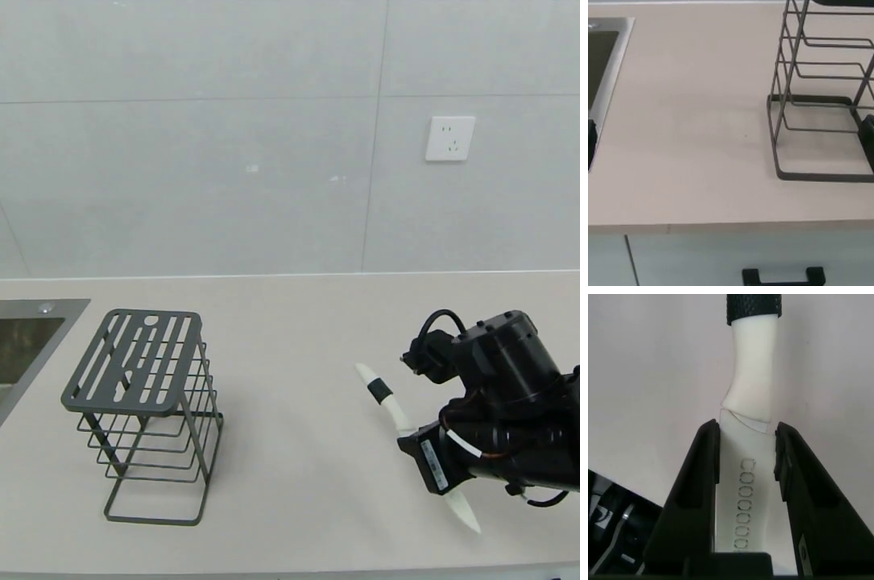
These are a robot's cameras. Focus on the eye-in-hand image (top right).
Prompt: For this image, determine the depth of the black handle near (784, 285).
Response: 43.5 cm

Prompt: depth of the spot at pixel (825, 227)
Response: 34.6 cm

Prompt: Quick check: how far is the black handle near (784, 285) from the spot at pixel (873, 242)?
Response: 11.8 cm

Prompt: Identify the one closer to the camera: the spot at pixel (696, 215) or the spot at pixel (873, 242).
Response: the spot at pixel (696, 215)

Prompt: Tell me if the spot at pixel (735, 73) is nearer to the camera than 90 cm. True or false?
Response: true

